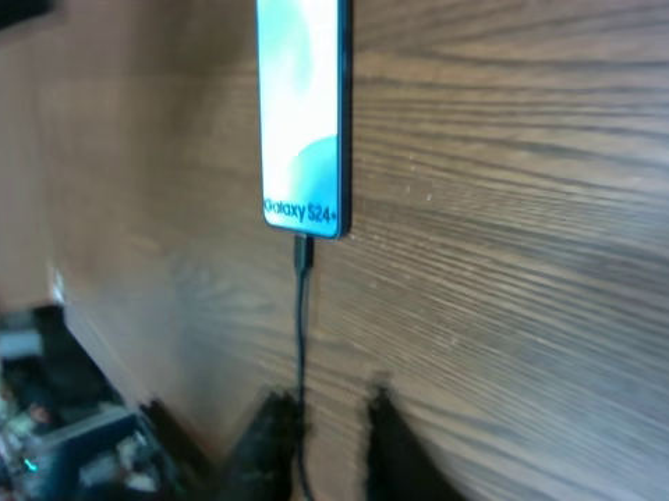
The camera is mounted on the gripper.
In the real scene, pixel column 626, row 280 and pixel column 521, row 420 are separated by 0.078 meters, point to point.
The camera sees pixel column 29, row 415 at a depth of 2.616 meters.
Measured in 3D, the distance from pixel column 29, row 415 to pixel column 211, row 384 is 2.869 meters.
The depth of pixel column 583, row 281 is 0.171 meters.
The z-distance from the camera to pixel column 521, row 420 is 0.198 meters.
Out of pixel column 211, row 384 and pixel column 626, row 280, closest to the camera is pixel column 626, row 280.
From the viewpoint of this photo, pixel column 42, row 317 is 2.978 meters away.
